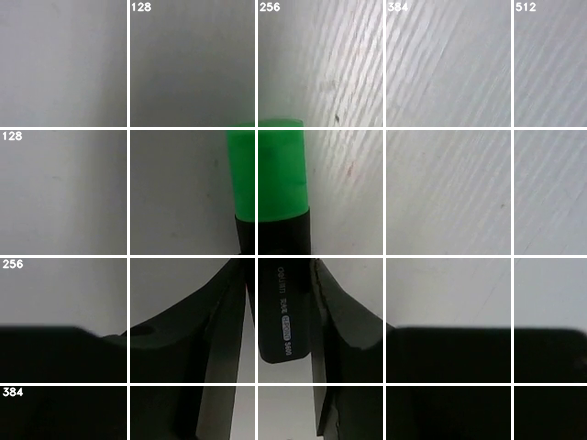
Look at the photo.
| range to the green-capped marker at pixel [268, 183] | 12 centimetres |
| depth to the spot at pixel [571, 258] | 16 centimetres |
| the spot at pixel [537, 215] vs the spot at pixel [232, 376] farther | the spot at pixel [537, 215] |
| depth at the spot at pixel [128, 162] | 14 centimetres |
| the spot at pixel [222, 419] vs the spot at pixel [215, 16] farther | the spot at pixel [215, 16] |
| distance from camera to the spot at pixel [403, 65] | 13 centimetres |
